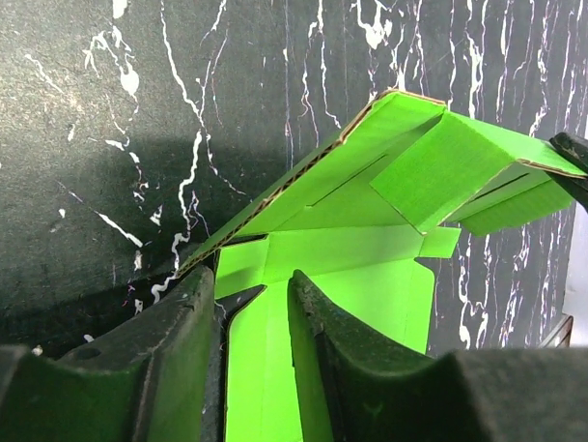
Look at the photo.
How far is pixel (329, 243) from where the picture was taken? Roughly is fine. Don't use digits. Nineteen centimetres.
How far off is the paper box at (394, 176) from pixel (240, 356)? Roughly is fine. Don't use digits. Ten centimetres.
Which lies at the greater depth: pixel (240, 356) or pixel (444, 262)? Pixel (444, 262).
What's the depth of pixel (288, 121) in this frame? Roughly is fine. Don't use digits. Seventeen centimetres.
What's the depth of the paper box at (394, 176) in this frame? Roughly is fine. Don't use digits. Eleven centimetres.
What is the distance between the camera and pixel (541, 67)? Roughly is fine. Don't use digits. Forty-two centimetres.
